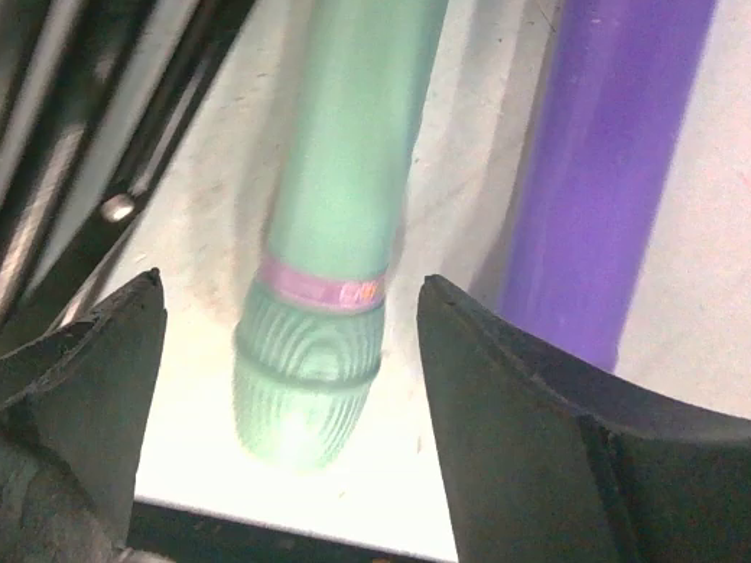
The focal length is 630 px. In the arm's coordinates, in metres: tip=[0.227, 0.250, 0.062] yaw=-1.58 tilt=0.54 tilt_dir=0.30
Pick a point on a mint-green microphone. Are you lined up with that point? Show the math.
Mint-green microphone: at (311, 325)
Spot straight below the gripper: (303, 254)
Offset right in the picture ≈ 0.003 m
Offset up in the picture ≈ -0.019 m
Picture right, in the arm's axes = (cos(yaw), sin(yaw)) = (cos(-1.58), sin(-1.58)) = (-0.009, -1.000)
Picture up, in the arm's axes = (-sin(yaw), cos(yaw)) = (1.000, -0.009)
Move = offset right × picture right + offset up × picture up = 0.003 × (-0.009, -1.000) + (-0.019) × (1.000, -0.009) = (-0.019, -0.003) m
New position = tip + move = (0.227, 0.250) + (-0.019, -0.003) = (0.208, 0.247) m
Length of the move = √((-0.019)² + (-0.003)²) = 0.019 m
Lined up (within 0.02 m)? 0.019 < 0.02, so yes
